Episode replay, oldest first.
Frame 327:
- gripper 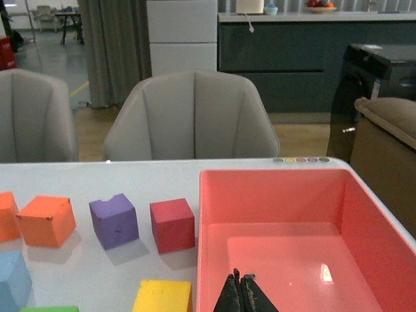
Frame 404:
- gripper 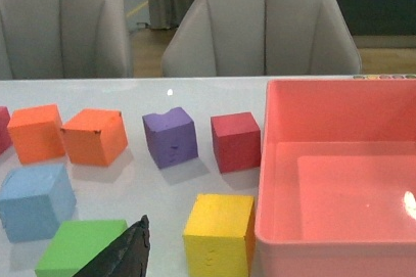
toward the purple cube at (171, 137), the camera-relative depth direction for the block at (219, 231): farther
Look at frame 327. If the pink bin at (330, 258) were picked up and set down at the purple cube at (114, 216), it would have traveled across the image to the left.
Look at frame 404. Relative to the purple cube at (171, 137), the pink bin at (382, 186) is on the right in the image.
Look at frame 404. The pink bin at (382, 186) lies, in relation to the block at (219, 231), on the right side of it in the image.
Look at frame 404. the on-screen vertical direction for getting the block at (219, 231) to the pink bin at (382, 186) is up
